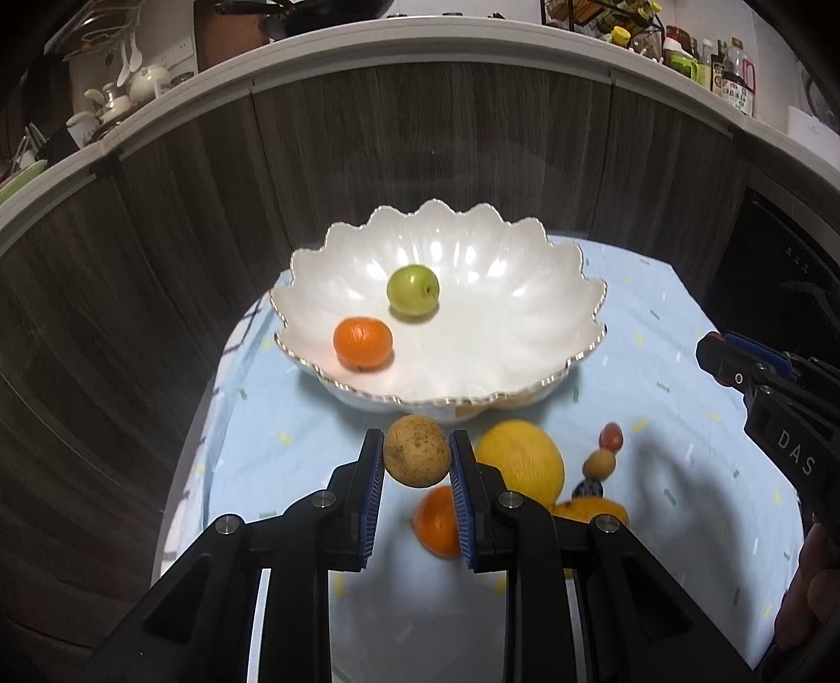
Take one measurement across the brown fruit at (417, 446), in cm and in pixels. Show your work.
Physical size ~ 2.6 cm
Opposite edges: (417, 415), (417, 487)
Size in pixels = 487 - 415 = 72 px
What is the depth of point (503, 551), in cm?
6.1
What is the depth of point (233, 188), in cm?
45.7
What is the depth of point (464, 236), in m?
0.35
